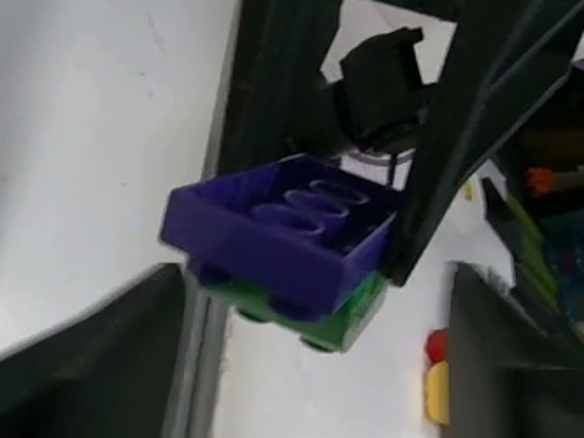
Tell me how far into the scene point (120, 305) sits, measured from the camera. I need it in inches. Reply in plain English.
I'd say 4.7 in.

Point (274, 225) — depth (inches)? Reply in plain English.
It's roughly 4.8 in from the lens.

how far away is point (379, 114) from the camera in this shot
I need it in inches. Reply in plain English.
Around 20.7 in.

More than 10 in between the camera and point (449, 7)? Yes or no?
no

Looking at this photo, is point (292, 83) farther from the camera than point (318, 249)? Yes or no?
yes

How far is point (35, 205) from where the picture was taken (inches)? Reply in plain English.
I'd estimate 15.2 in.

Point (120, 305) is how far from point (449, 7) (inches)? Reply in plain English.
Roughly 4.6 in.

Measure how far point (318, 249) and point (274, 225) are from each other. I need it in inches. Reply in plain English.
They're about 0.6 in apart.

